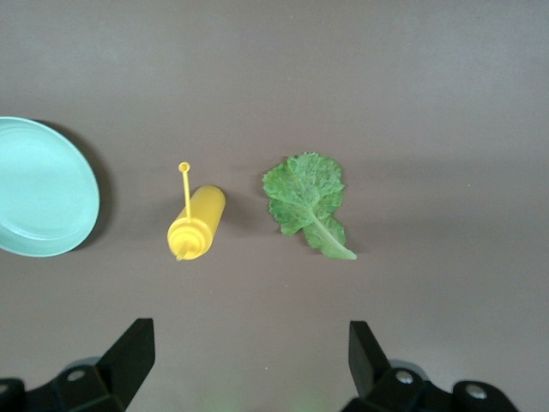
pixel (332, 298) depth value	21.2 inches
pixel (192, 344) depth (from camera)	22.2 inches
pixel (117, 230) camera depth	19.6 inches
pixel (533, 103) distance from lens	17.7 inches
